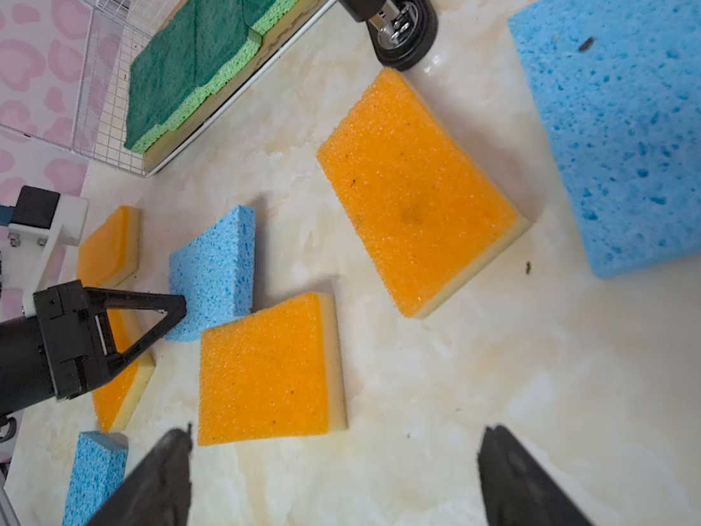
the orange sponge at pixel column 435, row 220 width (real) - 0.07m
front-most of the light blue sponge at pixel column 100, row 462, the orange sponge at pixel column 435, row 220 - the orange sponge
